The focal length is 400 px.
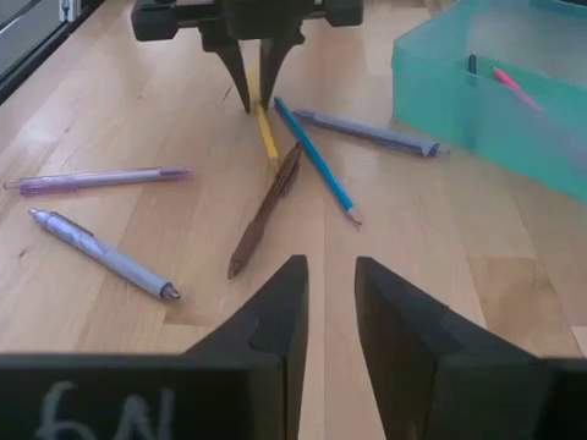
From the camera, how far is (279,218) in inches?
11.36

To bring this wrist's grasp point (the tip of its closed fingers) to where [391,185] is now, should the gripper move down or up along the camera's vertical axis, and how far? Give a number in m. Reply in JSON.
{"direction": "up", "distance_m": 0.045}

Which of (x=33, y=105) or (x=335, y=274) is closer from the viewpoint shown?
(x=335, y=274)

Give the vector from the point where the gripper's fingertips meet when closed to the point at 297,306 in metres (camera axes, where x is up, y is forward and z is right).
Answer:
(0.001, -0.031, -0.010)

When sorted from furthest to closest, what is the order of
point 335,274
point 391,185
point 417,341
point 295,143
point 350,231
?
1. point 295,143
2. point 391,185
3. point 350,231
4. point 335,274
5. point 417,341

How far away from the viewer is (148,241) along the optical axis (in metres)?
0.28

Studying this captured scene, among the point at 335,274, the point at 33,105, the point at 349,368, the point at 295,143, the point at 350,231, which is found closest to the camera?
the point at 349,368

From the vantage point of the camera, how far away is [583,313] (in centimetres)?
23.2

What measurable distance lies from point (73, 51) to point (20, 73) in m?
0.07

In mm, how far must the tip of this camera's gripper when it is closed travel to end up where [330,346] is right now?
124

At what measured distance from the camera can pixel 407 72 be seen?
0.33 m

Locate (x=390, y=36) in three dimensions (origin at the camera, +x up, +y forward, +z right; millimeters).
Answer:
(229, 492, 121)

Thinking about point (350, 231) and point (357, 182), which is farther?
point (357, 182)

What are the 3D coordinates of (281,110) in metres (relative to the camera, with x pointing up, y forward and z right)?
(0.103, 0.376, -0.011)

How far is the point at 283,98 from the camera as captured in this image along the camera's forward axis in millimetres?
399

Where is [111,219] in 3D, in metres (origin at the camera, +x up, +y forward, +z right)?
(0.000, 0.290, -0.133)

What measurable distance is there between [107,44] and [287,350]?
1.785 ft

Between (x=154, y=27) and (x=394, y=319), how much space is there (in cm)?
30.7

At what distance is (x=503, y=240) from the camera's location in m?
0.27

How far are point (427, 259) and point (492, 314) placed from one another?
0.165 feet

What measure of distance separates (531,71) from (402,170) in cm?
22.2

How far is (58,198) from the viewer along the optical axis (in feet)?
1.00

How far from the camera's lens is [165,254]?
0.27 m

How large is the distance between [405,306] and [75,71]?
0.49 m

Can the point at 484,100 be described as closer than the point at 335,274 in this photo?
No

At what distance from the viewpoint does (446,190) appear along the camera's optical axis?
0.30 m

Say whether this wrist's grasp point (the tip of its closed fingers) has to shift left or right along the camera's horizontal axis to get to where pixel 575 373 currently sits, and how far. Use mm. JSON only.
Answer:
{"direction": "right", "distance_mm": 16}
